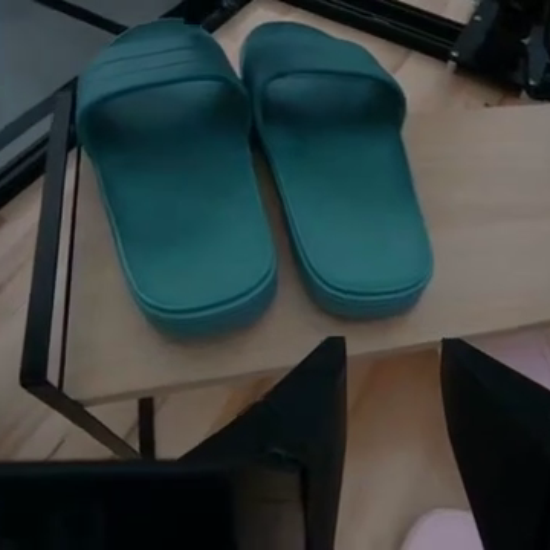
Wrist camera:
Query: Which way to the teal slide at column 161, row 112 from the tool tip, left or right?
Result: left
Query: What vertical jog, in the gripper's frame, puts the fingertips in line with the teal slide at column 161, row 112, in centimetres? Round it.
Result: up 5 cm
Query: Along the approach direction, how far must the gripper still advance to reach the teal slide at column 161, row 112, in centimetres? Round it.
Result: approx. 22 cm
